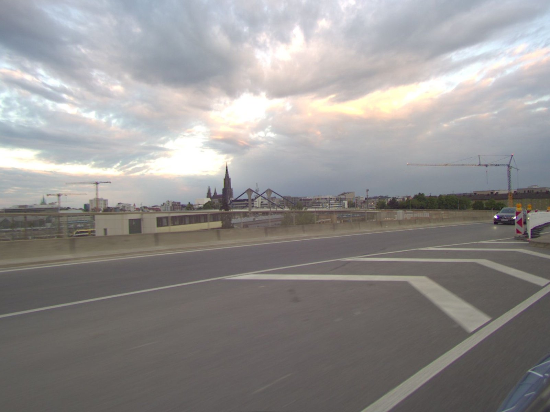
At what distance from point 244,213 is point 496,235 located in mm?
12683

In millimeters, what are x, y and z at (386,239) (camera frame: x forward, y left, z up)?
(15297, -4947, -1408)

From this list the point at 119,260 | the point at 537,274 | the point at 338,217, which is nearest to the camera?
the point at 537,274

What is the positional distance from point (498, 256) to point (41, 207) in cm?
1449

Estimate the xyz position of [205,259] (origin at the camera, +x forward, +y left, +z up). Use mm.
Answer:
(9236, 1898, -1407)

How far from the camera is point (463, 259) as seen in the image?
31.7ft

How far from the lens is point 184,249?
11.2 m

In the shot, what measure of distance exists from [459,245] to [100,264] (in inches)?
482

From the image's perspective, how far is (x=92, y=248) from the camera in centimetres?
963

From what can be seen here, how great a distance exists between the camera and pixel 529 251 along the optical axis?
11.5 metres

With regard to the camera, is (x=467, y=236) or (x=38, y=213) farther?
(x=467, y=236)

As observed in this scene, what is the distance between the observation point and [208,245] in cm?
1191

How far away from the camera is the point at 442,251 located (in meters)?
11.4

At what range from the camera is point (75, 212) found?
38.9ft

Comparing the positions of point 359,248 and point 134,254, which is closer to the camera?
point 134,254

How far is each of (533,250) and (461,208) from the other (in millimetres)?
29153

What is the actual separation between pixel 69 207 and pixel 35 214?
1022 millimetres

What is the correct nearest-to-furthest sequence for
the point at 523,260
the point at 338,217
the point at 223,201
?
the point at 523,260 < the point at 338,217 < the point at 223,201

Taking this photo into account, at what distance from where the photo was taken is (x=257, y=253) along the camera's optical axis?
409 inches

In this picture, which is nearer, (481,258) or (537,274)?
(537,274)

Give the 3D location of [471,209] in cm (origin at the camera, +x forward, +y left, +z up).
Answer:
(4047, -2288, -36)

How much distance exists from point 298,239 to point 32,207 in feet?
31.8

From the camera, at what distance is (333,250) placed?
11.2 m
